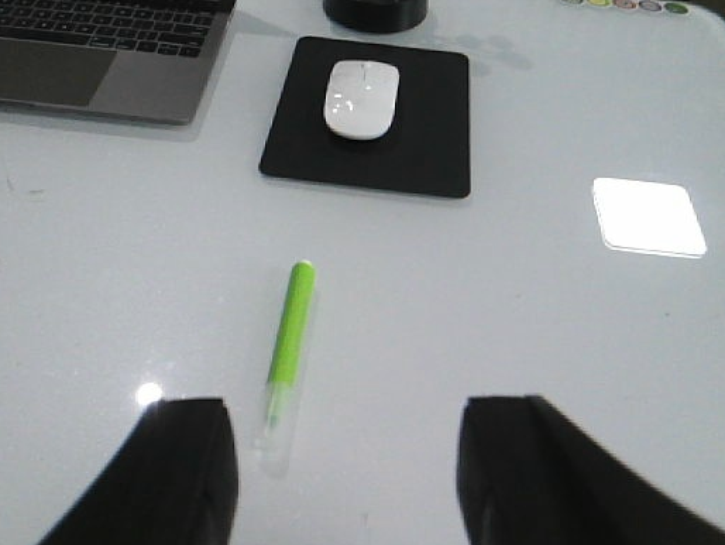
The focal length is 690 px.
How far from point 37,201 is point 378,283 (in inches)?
9.97

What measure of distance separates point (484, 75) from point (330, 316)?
0.323 m

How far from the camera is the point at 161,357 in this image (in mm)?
414

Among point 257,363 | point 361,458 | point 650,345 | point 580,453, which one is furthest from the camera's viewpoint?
point 650,345

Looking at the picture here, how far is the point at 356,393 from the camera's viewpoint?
410 mm

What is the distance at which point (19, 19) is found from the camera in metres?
0.633

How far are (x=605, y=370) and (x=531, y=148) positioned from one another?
8.54 inches

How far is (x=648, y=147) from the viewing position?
595mm

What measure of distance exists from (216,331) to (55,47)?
0.345m

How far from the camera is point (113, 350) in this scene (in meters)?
0.414

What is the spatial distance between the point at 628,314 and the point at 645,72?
0.312m

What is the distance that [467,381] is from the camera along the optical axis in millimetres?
422

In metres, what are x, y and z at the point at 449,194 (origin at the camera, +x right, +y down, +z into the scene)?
(0.066, -0.060, 0.532)

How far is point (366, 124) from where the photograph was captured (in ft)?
1.817

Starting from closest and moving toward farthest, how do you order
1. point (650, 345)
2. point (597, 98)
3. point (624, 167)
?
1. point (650, 345)
2. point (624, 167)
3. point (597, 98)

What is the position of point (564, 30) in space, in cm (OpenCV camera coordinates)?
(20.5, -24.6, 71.8)

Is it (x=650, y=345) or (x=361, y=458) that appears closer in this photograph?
(x=361, y=458)

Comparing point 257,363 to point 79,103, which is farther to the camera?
point 79,103

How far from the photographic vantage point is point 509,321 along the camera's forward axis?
1.499ft

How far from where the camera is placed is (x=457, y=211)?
523mm

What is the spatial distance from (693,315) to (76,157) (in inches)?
17.97

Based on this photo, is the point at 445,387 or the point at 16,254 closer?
the point at 445,387

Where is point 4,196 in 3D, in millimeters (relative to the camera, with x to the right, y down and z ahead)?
(-258, -54, 492)
